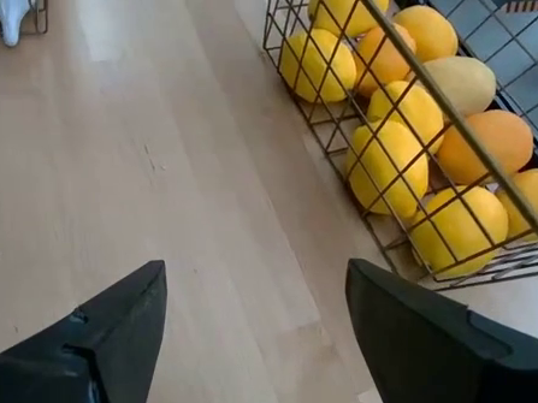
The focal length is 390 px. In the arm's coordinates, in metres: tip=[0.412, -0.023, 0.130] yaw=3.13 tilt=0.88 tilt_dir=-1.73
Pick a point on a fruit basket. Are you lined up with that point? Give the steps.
Fruit basket: at (492, 205)
Where the gripper would land if it went straight down: (193, 361)
Gap right in the picture ≈ 0.191 m
Gap up in the picture ≈ 0.094 m
Picture right, in the arm's axes = (cos(yaw), sin(yaw)) = (cos(3.13), sin(3.13)) = (-1.000, 0.012)
Picture up, in the arm's axes = (-sin(yaw), cos(yaw)) = (-0.012, -1.000)
Move = gap right × picture right + gap up × picture up = 0.191 × (-1.000, 0.012) + 0.094 × (-0.012, -1.000) = (-0.192, -0.092) m
New position = tip + move = (0.412, -0.023) + (-0.192, -0.092) = (0.220, -0.115) m
Length of the move = √((-0.192)² + (-0.092)²) = 0.213 m
Lined up (within 0.02 m)? 0.213 ≥ 0.02, so no
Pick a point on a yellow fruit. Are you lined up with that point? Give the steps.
Yellow fruit: at (315, 59)
Where the gripper would land if it went straight down: (193, 361)
Gap right in the picture ≈ 0.083 m
Gap up in the picture ≈ 0.214 m
Picture right, in the arm's axes = (cos(yaw), sin(yaw)) = (cos(3.13), sin(3.13)) = (-1.000, 0.012)
Picture up, in the arm's axes = (-sin(yaw), cos(yaw)) = (-0.012, -1.000)
Move = gap right × picture right + gap up × picture up = 0.083 × (-1.000, 0.012) + 0.214 × (-0.012, -1.000) = (-0.086, -0.213) m
New position = tip + move = (0.412, -0.023) + (-0.086, -0.213) = (0.326, -0.236) m
Length of the move = √((-0.086)² + (-0.213)²) = 0.230 m
Lined up (within 0.02 m)? 0.230 ≥ 0.02, so no
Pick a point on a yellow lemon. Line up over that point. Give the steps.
Yellow lemon: at (417, 106)
Where the gripper would land if it went straight down: (193, 361)
Gap right in the picture ≈ 0.151 m
Gap up in the picture ≈ 0.171 m
Picture right, in the arm's axes = (cos(yaw), sin(yaw)) = (cos(3.13), sin(3.13)) = (-1.000, 0.012)
Picture up, in the arm's axes = (-sin(yaw), cos(yaw)) = (-0.012, -1.000)
Move = gap right × picture right + gap up × picture up = 0.151 × (-1.000, 0.012) + 0.171 × (-0.012, -1.000) = (-0.153, -0.169) m
New position = tip + move = (0.412, -0.023) + (-0.153, -0.169) = (0.259, -0.192) m
Length of the move = √((-0.153)² + (-0.169)²) = 0.228 m
Already lined up (within 0.02 m)? 0.228 ≥ 0.02, so no
